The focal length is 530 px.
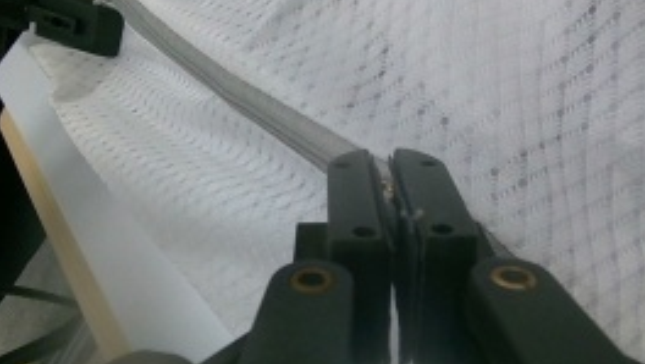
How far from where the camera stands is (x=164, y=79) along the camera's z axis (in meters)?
0.245

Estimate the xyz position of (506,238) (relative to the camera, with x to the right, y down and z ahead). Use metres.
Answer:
(0.050, 0.015, 0.144)

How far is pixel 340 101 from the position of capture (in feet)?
0.639

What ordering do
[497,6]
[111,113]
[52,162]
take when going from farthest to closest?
[52,162], [111,113], [497,6]

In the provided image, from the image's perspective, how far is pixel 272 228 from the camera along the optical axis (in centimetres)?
18.0

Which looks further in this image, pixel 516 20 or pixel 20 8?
pixel 20 8

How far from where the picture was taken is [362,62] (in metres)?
0.194

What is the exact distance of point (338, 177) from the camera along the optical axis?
0.097 meters

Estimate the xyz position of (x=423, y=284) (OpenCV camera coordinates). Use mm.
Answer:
(15, 15, 77)

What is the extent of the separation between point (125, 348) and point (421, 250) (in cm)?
22.3

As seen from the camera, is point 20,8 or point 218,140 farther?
point 20,8

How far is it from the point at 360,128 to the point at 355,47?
3.3cm

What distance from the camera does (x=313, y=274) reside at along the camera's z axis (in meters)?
0.072

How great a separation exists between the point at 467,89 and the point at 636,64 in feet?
0.158

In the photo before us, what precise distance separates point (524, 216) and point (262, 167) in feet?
0.306

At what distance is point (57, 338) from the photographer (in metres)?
1.500

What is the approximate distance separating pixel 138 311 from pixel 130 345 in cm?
1.6

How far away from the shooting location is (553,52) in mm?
156

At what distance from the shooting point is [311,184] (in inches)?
7.25

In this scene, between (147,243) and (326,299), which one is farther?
(147,243)

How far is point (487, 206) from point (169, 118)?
5.44 inches

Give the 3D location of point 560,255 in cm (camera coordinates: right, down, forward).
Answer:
(6.2, 1.9, 13.8)

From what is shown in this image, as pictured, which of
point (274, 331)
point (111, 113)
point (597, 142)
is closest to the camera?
point (274, 331)
